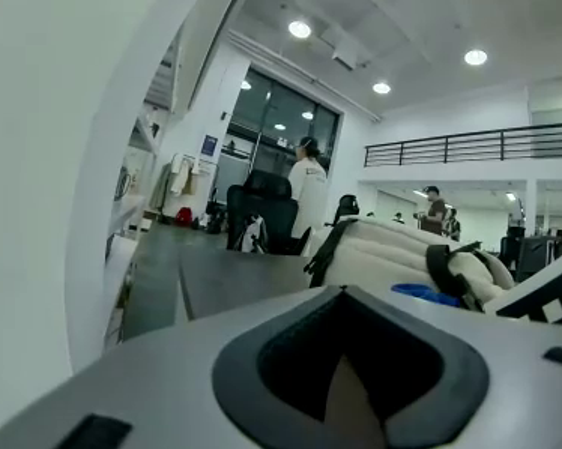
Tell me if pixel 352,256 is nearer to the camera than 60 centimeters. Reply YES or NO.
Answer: YES.
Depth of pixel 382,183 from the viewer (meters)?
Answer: 6.789
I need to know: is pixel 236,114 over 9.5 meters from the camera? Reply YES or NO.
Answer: NO.
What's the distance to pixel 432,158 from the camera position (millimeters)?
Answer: 5182
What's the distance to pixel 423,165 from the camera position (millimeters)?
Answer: 5414
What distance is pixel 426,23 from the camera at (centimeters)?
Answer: 321.1
